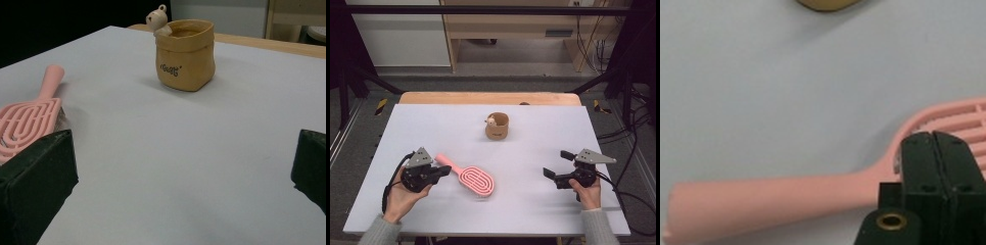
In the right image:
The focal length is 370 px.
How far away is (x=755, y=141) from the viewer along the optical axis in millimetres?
238

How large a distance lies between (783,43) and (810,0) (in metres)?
0.04

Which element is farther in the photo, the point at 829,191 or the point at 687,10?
the point at 687,10

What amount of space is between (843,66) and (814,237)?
0.13 m

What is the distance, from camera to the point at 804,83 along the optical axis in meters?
0.27

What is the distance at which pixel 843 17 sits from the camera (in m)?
0.31

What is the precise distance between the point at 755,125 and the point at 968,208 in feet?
0.62

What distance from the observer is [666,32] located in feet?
1.01

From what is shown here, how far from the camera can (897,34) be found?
0.29 metres

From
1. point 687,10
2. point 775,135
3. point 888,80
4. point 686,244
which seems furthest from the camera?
point 687,10

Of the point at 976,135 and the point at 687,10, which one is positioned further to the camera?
the point at 687,10

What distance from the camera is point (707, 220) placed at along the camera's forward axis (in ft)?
0.58

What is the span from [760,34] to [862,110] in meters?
0.11

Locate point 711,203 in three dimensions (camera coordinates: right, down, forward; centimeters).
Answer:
(-4.9, 3.7, 17.6)

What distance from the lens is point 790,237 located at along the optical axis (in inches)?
7.76

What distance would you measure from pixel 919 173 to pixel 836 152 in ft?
0.49

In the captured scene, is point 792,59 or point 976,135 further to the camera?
point 792,59

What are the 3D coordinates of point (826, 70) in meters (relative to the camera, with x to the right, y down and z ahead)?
(0.003, -0.038, 0.272)

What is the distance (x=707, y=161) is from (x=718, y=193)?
5.7 centimetres

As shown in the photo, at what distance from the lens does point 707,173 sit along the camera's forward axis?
22.6 centimetres

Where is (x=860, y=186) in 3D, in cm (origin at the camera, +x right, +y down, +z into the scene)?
(1.9, 3.3, 18.5)

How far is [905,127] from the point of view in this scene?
19.7 cm

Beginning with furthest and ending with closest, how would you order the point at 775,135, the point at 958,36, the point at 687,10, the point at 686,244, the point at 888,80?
the point at 687,10, the point at 958,36, the point at 888,80, the point at 775,135, the point at 686,244
